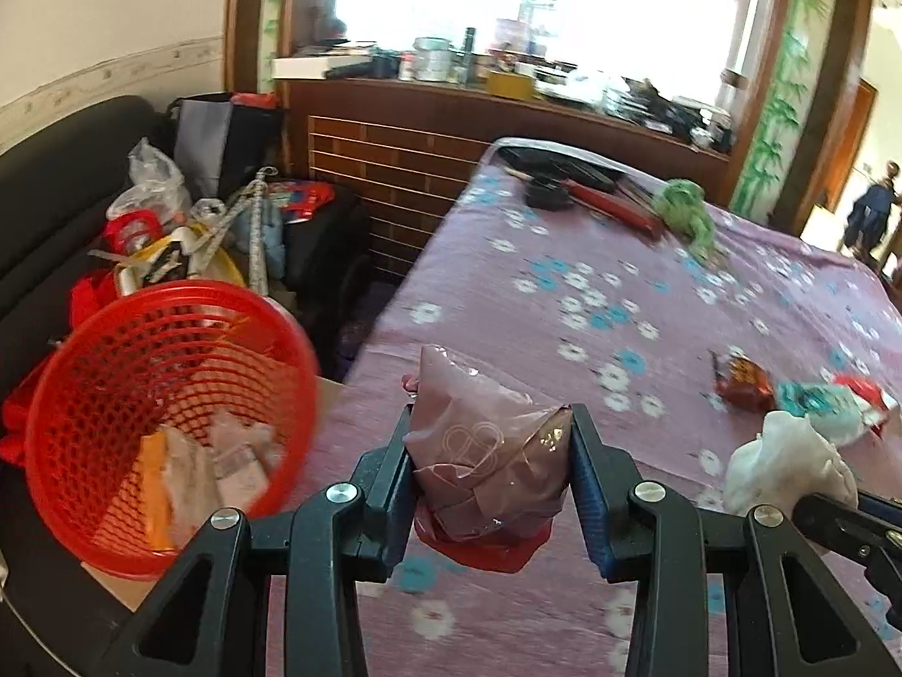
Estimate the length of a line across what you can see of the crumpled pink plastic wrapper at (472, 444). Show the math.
Actual size ≈ 4.0 cm
Edges: (404, 444), (569, 445)
Apparent size = sqrt((569 - 404)^2 + (445 - 444)^2) = 165 px
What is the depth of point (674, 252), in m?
0.481
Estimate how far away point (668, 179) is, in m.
0.826
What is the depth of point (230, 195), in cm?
86.2
